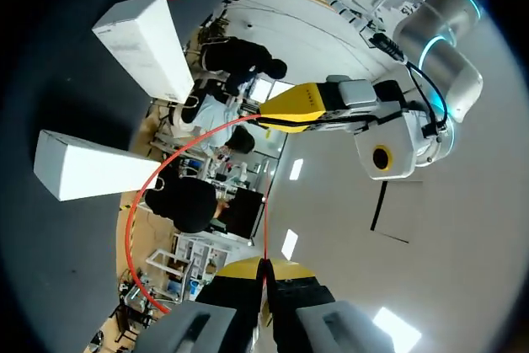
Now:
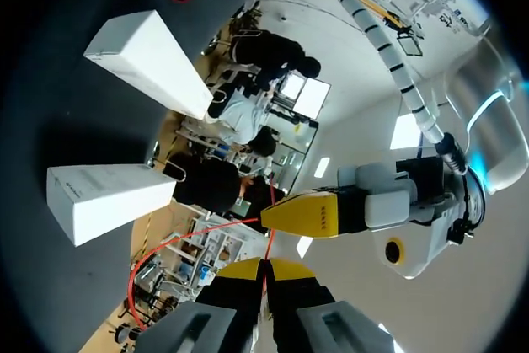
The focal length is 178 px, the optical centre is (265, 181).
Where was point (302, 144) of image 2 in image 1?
[275, 150]
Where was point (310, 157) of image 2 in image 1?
[283, 162]
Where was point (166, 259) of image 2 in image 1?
[153, 277]
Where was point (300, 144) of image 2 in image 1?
[272, 150]
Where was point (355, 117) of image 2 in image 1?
hidden
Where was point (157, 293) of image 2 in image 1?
[150, 312]
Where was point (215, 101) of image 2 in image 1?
[187, 106]
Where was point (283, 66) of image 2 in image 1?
[251, 69]
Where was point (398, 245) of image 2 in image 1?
[385, 150]
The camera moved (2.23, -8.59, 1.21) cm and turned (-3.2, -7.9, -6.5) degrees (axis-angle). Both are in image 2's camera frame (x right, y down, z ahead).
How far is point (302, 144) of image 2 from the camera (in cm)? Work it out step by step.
In image 1: (275, 150)
Lens distortion: small
With the camera's turn undone = (275, 150) rotated by (3.2, 7.9, 6.5) degrees = (304, 142)
Parallax in x = 304 - 302 = 2 px, too small to triangulate
Depth ≈ 603.3 cm
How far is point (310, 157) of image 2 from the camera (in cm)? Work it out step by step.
In image 1: (283, 162)
Lens distortion: small
With the camera's turn undone = (283, 162) rotated by (3.2, 7.9, 6.5) degrees = (311, 155)
Parallax in y = 155 - 157 = -2 px, too small to triangulate
Depth ≈ 612.2 cm
